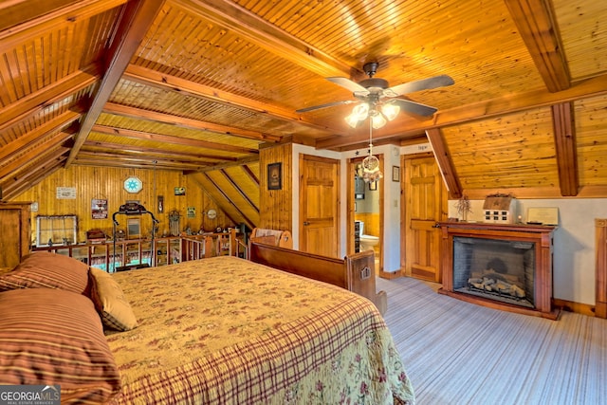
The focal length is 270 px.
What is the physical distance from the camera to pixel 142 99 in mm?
3148

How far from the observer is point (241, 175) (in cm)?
724

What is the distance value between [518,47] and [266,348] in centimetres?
280

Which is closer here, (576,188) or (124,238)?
(576,188)

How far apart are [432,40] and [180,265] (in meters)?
3.00

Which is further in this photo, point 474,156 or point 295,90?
point 474,156

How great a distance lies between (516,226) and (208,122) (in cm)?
457

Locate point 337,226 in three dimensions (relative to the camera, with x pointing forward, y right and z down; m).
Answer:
(5.68, 0.71, 0.50)

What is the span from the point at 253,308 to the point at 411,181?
4.47 meters

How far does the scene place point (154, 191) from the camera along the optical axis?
8.58 metres

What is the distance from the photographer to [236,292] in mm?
1924

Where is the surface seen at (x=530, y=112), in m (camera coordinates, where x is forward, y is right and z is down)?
(3.23, 2.70, -1.07)

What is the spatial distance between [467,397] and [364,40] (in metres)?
2.77

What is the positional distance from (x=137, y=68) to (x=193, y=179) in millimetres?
7243

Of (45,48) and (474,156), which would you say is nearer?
(45,48)

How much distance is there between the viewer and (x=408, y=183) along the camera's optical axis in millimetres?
5289

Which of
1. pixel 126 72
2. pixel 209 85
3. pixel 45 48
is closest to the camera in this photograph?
pixel 45 48

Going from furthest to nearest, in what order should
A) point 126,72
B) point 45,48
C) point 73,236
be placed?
point 73,236, point 126,72, point 45,48

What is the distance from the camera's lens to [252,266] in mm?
2703

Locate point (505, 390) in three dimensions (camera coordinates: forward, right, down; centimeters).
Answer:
(209, 155, 145)

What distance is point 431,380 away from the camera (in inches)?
86.8

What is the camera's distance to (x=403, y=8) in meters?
1.70

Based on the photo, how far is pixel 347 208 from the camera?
228 inches
